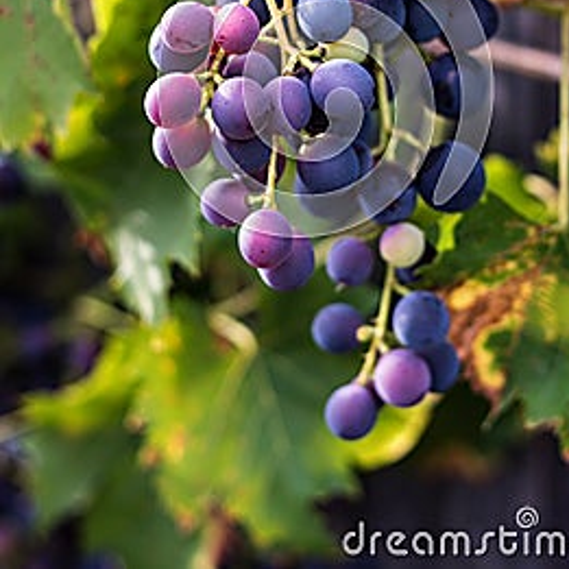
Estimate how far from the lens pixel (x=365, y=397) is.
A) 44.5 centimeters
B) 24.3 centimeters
A
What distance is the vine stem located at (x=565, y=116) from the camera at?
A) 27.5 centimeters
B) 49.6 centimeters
B
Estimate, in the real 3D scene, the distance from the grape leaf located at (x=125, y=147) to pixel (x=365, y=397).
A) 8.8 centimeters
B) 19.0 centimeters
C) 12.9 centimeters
C
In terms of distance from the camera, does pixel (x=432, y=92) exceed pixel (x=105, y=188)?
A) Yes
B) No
B
